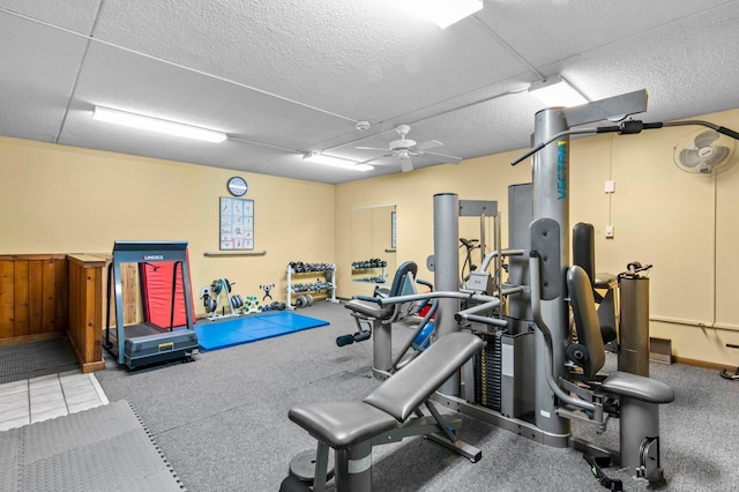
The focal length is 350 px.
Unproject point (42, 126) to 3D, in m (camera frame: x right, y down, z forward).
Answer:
(-3.60, -1.31, 3.86)

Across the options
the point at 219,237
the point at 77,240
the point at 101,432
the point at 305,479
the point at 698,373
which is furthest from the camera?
the point at 219,237

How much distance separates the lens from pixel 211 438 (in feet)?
7.54

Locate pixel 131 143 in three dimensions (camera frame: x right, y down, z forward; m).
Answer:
(-3.09, -1.32, 4.56)

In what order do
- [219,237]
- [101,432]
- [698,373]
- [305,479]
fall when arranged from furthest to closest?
1. [219,237]
2. [698,373]
3. [101,432]
4. [305,479]

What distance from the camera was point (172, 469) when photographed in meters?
1.96

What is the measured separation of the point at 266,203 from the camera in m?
6.65

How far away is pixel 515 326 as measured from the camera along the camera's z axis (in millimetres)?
2516

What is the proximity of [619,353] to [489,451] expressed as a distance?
1.52 metres

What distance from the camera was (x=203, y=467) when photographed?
6.56 ft

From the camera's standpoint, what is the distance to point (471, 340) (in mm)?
2055

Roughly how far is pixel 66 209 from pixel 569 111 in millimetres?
5802

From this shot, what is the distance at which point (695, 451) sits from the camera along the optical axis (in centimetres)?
213

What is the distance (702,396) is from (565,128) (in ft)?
8.52

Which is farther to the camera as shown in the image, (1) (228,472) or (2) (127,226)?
(2) (127,226)

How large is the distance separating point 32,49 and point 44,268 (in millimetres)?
3318

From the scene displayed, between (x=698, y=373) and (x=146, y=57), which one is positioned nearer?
(x=146, y=57)

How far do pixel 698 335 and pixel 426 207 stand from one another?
12.5ft

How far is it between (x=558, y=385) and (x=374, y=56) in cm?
244

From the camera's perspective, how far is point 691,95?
3.12 metres

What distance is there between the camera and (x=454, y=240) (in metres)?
2.75

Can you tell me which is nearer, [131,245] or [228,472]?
[228,472]

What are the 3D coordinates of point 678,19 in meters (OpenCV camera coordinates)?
(1.81, -1.33, 2.06)
